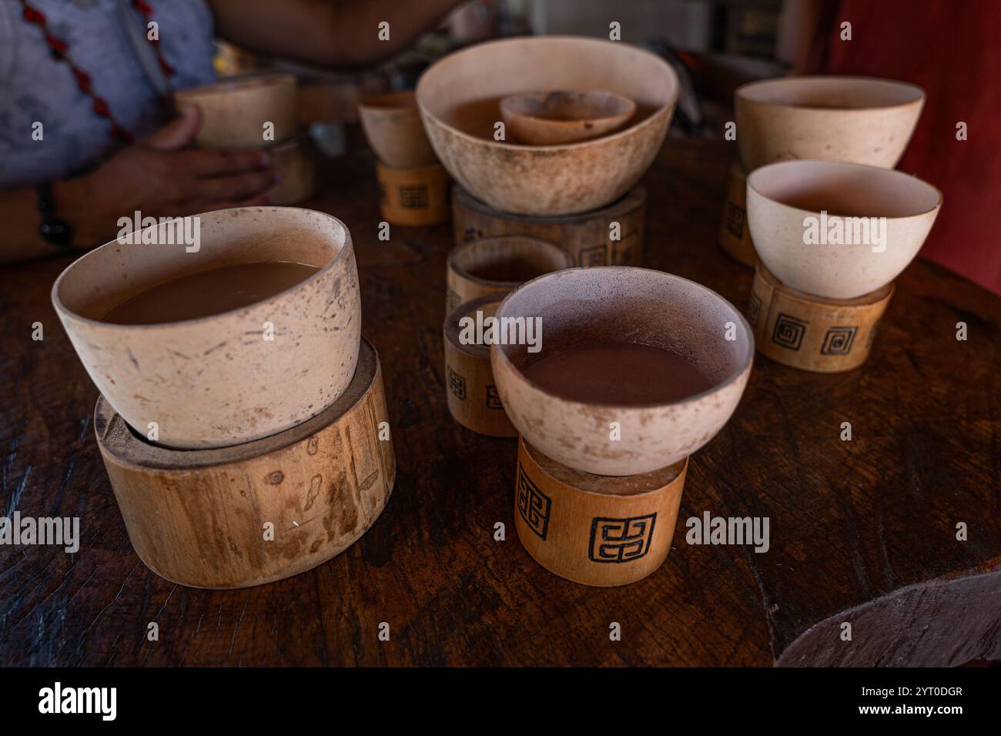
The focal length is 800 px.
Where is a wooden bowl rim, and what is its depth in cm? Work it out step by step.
Position in the image: (207, 316)
Opposite edges: (57, 307), (351, 245)
Size in the image = √((351 − 57)² + (307 − 245)²) = 300 px
Physical size ≈ 12.1 cm
Depth = focal length × physical size ÷ size in the image = 800 × 12.1 ÷ 300 = 32.3 cm
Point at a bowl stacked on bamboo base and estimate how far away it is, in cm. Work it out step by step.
Position in the image: (232, 393)
Opposite edges: (199, 216), (280, 577)
Size in the image = √((280 − 199)² + (577 − 216)²) = 370 px
Physical size ≈ 16.4 cm
Depth = focal length × physical size ÷ size in the image = 800 × 16.4 ÷ 370 = 35.5 cm
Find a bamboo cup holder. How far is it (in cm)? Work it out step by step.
Position in the image: (256, 490)
Opposite edges: (127, 523), (391, 456)
Size in the image = √((391 − 127)² + (523 − 456)²) = 272 px
Physical size ≈ 12.3 cm
Depth = focal length × physical size ÷ size in the image = 800 × 12.3 ÷ 272 = 36.2 cm
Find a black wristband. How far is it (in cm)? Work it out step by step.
Position in the image: (52, 222)
Opposite edges: (38, 185), (66, 252)
Size in the image = √((66 − 38)² + (252 − 185)²) = 73 px
Physical size ≈ 5.6 cm
Depth = focal length × physical size ÷ size in the image = 800 × 5.6 ÷ 73 = 61.4 cm
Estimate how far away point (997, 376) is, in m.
0.50
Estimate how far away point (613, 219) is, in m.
0.57
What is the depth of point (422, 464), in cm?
44.1
